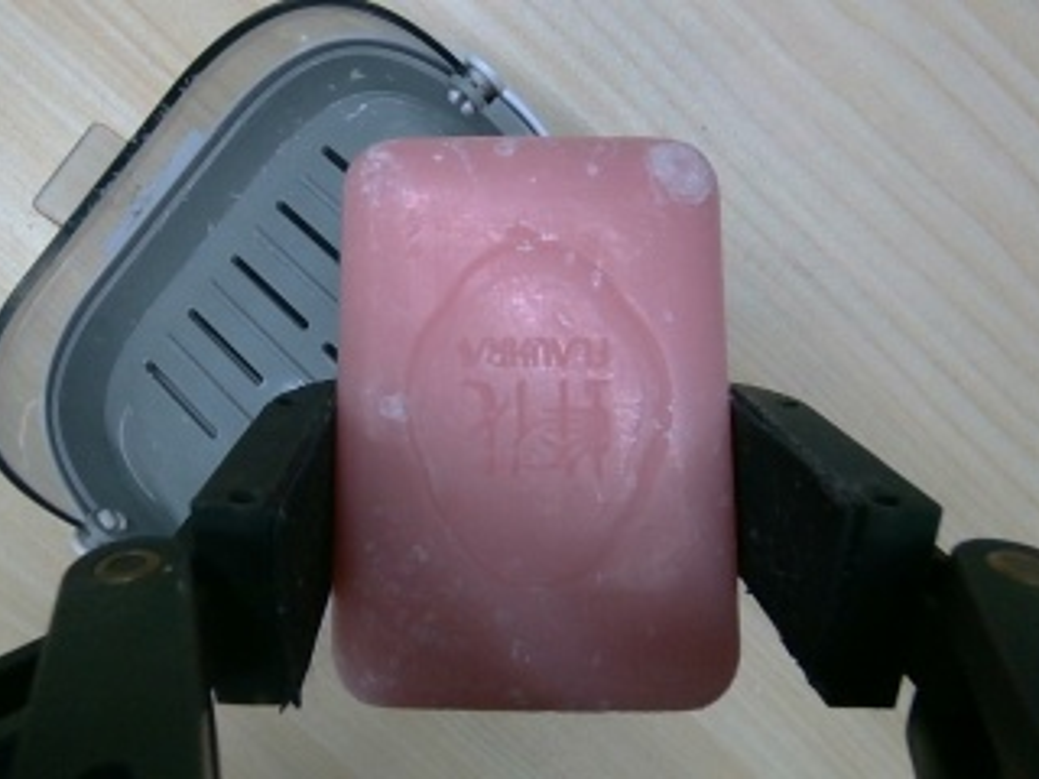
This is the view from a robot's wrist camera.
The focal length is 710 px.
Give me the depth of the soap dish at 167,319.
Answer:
I'd estimate 16.7 centimetres.
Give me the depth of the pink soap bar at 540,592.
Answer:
I'd estimate 8.7 centimetres.
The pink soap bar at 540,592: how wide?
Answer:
Something like 4.9 centimetres.
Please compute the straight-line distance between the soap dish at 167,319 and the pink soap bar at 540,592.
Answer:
The distance is about 12.1 centimetres.
